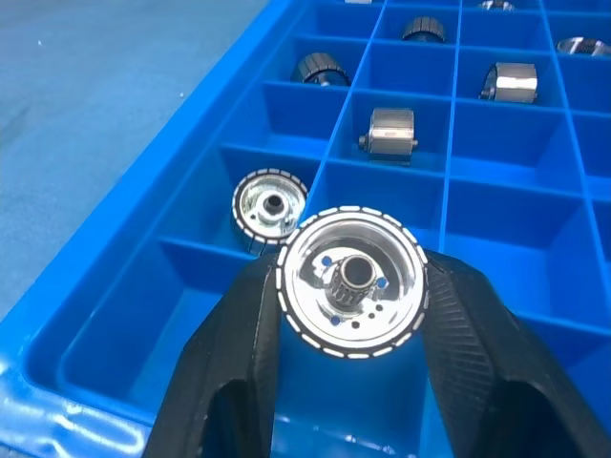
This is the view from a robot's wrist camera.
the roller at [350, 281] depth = 9cm
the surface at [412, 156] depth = 20cm
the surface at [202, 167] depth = 16cm
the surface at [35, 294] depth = 10cm
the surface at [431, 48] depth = 22cm
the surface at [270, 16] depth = 22cm
